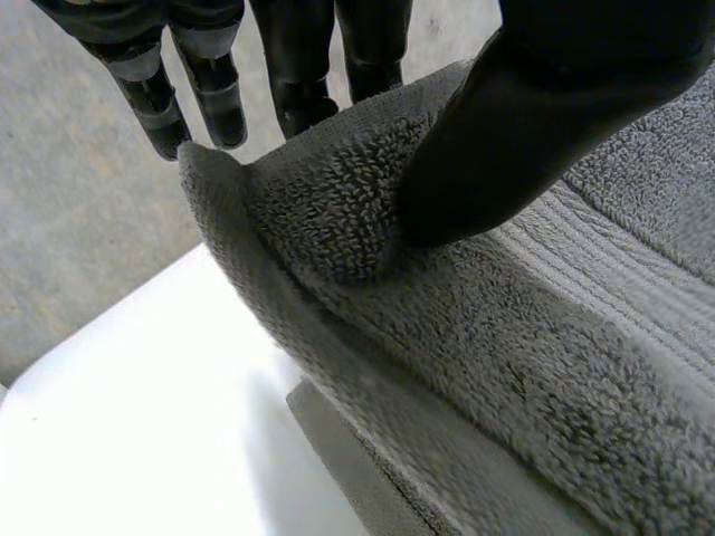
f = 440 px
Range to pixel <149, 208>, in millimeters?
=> Its depth is about 562 mm.
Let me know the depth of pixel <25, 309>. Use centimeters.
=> That's 52.3 cm.
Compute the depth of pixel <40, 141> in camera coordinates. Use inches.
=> About 19.4 in.
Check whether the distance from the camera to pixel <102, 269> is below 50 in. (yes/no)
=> yes
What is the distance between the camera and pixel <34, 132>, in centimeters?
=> About 48.7 cm from the camera.
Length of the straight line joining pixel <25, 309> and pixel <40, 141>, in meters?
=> Estimated: 0.201 m.
